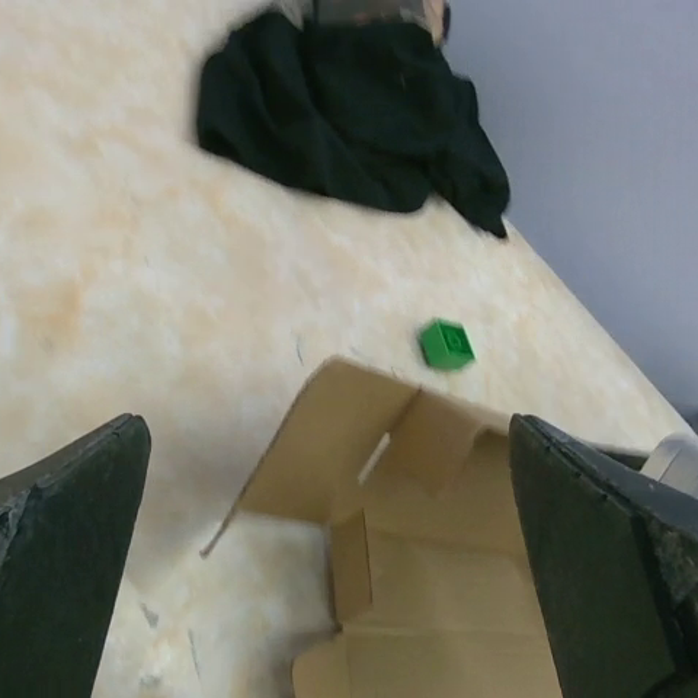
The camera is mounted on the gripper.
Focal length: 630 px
### How far are the pincers' tips from the small green cube in centimeters?
About 32.7 cm.

### What distance lies between the box at (381, 468) and the tips of the gripper in centimeters?
About 17.6 cm.

